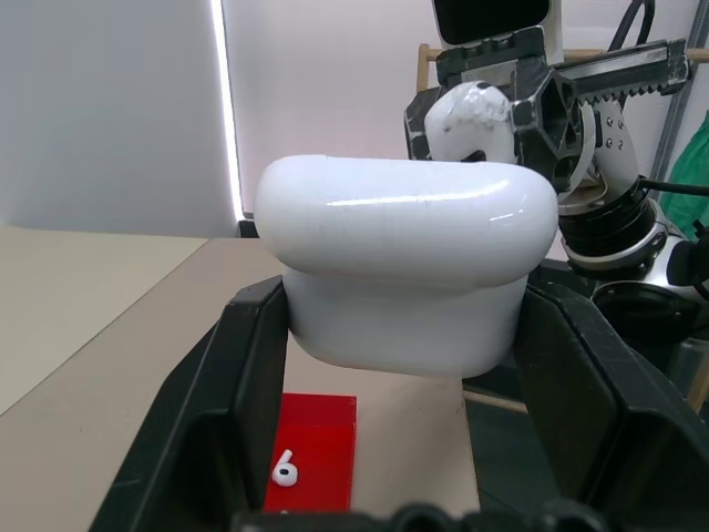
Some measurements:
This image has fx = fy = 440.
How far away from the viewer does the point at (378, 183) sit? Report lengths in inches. 2.9 in
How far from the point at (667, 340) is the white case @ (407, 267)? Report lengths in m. 0.315 m
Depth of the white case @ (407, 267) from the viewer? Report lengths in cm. 7.5 cm
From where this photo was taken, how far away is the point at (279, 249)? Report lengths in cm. 7.9 cm
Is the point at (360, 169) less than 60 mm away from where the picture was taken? no
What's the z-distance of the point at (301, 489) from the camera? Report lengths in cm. 27.6 cm
